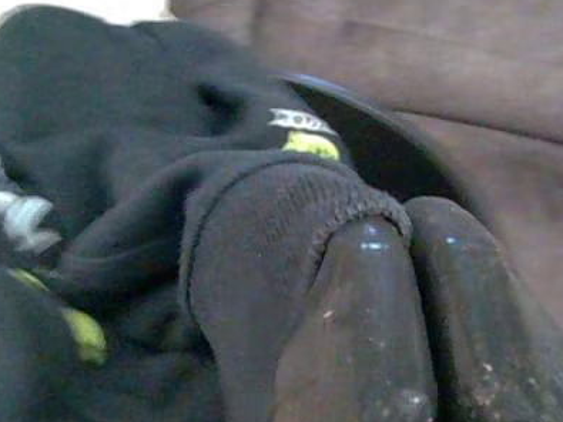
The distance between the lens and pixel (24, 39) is 0.29 metres.
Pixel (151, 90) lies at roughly 0.30 metres from the camera.
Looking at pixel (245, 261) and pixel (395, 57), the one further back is pixel (395, 57).
